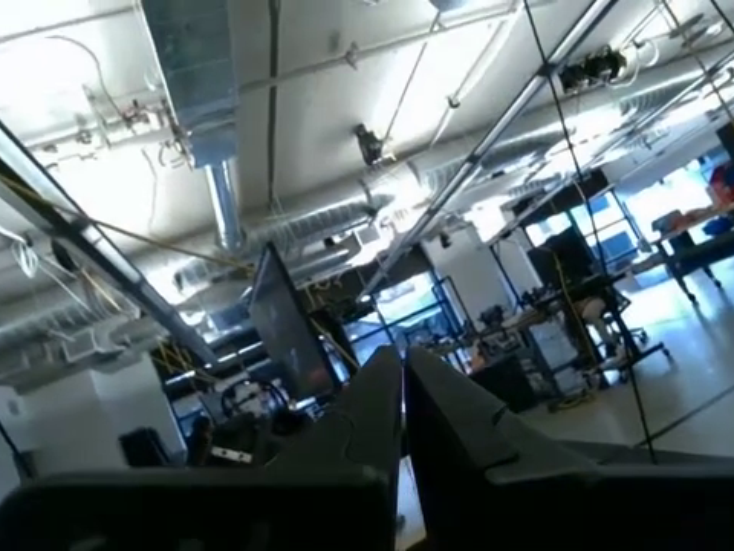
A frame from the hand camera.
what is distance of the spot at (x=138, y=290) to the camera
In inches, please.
Roughly 141.6 in.
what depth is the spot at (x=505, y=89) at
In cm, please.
Roughly 481.1 cm.
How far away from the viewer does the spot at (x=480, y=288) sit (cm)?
Roughly 548.5 cm.
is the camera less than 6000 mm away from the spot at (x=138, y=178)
Yes.
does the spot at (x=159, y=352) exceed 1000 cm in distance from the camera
No.
